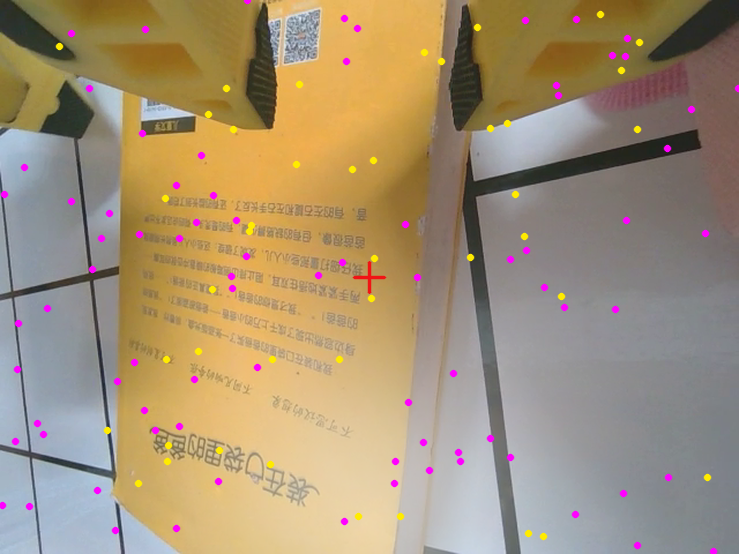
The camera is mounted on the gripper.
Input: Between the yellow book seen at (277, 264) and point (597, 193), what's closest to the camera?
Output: point (597, 193)
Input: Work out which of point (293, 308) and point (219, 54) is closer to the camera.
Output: point (219, 54)
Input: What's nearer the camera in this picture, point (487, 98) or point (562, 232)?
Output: point (487, 98)
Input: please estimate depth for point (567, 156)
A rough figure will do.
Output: roughly 11 centimetres
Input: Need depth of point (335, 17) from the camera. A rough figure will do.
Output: roughly 12 centimetres
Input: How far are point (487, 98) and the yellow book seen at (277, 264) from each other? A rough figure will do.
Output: roughly 8 centimetres
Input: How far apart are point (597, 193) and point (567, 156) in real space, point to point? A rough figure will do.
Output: roughly 1 centimetre
